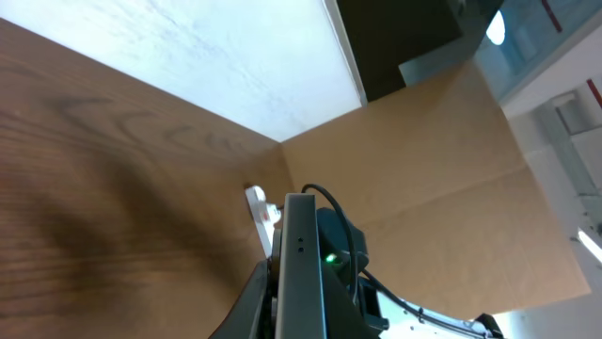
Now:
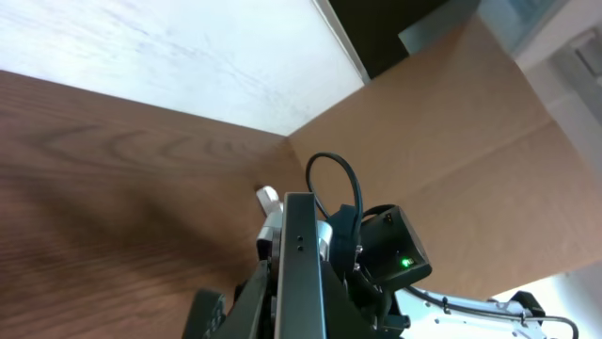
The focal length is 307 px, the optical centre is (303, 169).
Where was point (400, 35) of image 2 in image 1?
[400, 66]
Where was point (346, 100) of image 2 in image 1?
[342, 117]
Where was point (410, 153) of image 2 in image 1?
[395, 176]
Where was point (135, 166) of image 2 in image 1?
[140, 144]
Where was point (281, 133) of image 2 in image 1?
[275, 138]
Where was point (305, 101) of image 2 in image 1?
[304, 111]
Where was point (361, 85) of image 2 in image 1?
[359, 105]
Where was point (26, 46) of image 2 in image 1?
[63, 15]
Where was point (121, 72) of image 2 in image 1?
[142, 54]
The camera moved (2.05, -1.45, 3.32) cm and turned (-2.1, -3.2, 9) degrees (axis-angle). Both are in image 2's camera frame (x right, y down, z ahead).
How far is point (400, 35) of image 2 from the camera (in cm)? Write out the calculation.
In image 1: (400, 66)
Lens distortion: small
Corrected for the turn = (400, 66) rotated by (2.1, 3.2, -9) degrees = (402, 36)
Shift in x = 402 - 400 = 2 px, too small to triangulate
Depth ≈ 100.6 cm
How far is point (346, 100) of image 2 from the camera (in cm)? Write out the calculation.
In image 1: (342, 117)
Lens distortion: small
Corrected for the turn = (342, 117) rotated by (2.1, 3.2, -9) degrees = (350, 98)
Shift in x = 350 - 346 = 4 px, too small to triangulate
Depth ≈ 112.8 cm
